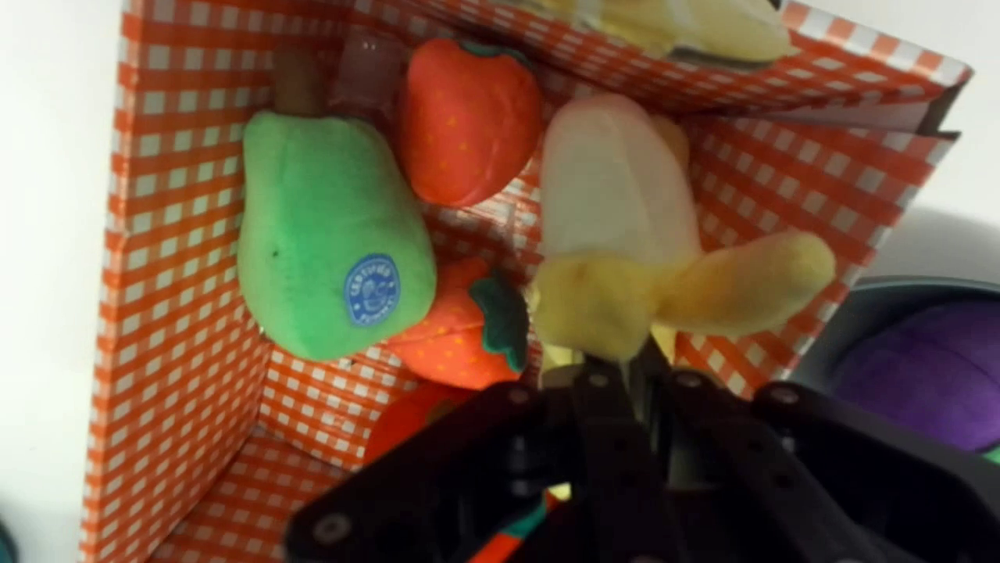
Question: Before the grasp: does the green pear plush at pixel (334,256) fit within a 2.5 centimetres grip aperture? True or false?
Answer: false

